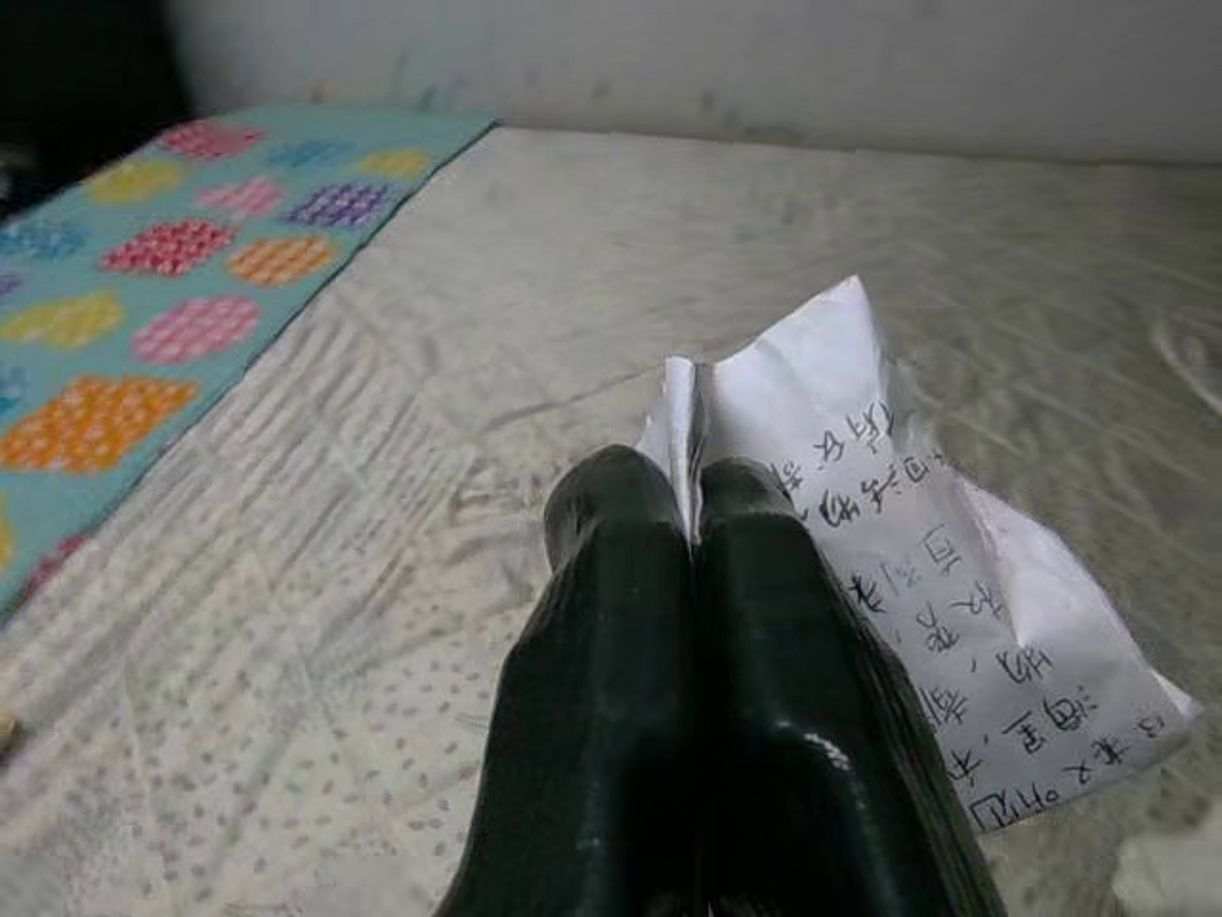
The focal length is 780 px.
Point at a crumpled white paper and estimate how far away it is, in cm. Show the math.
Location: (898, 572)
Edge pixels: (732, 356), (1081, 793)
Apparent size = sqrt((1081 - 732)^2 + (793 - 356)^2) = 559 px
Real size: about 7.1 cm
Depth = focal length * real size / apparent size = 780 * 7.1 / 559 = 9.9 cm
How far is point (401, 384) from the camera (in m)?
0.727
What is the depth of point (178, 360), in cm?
76.7
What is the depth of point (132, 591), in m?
0.538
